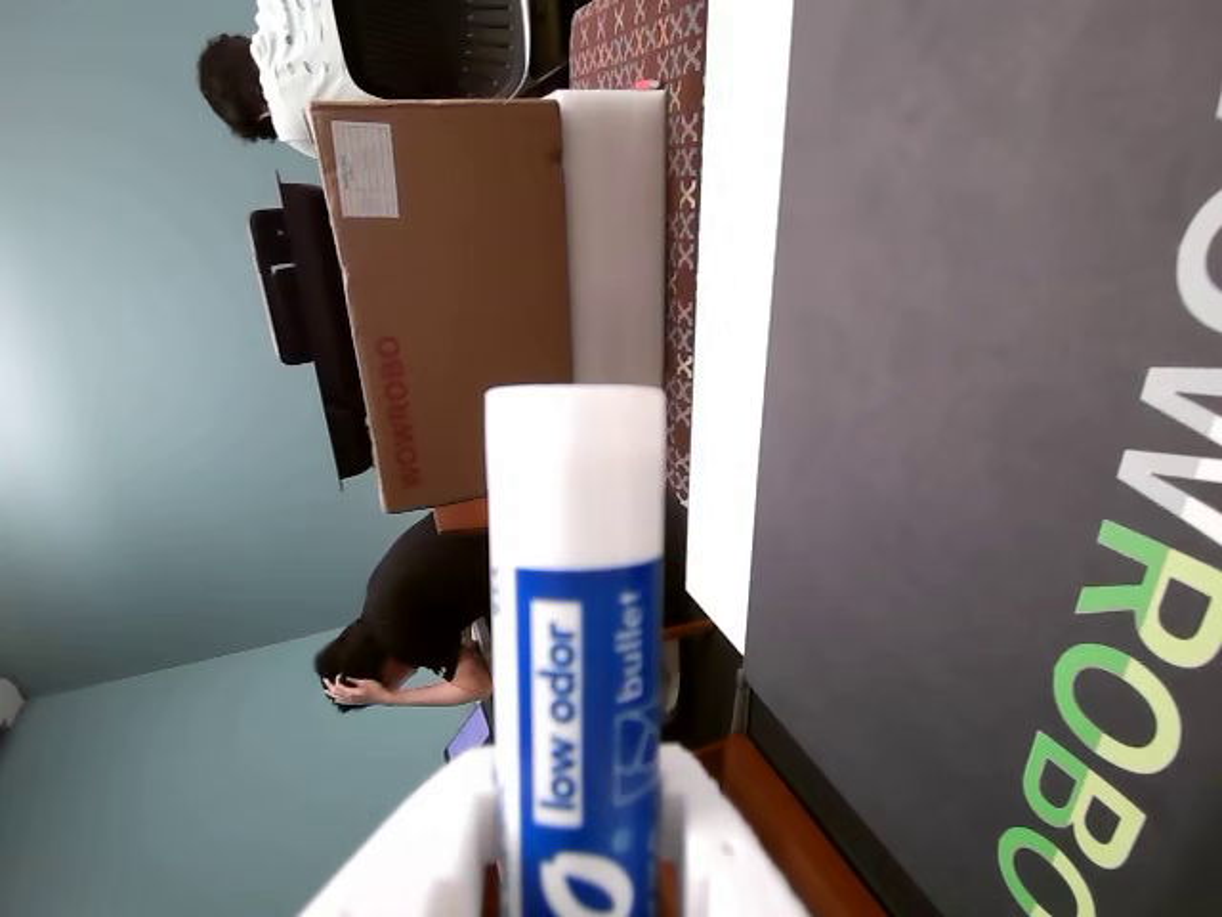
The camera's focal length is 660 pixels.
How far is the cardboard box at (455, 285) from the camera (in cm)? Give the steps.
Physical size ~ 37.1 cm
Opposite edges: (435, 102), (478, 495)
Size in the image = sqrt((478 - 435)**2 + (495 - 102)**2) = 395 px
Depth = focal length * physical size / size in the image = 660 * 37.1 / 395 = 62.0 cm
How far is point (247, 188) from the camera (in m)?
2.380
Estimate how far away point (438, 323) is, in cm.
62.5
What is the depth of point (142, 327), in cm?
244.3
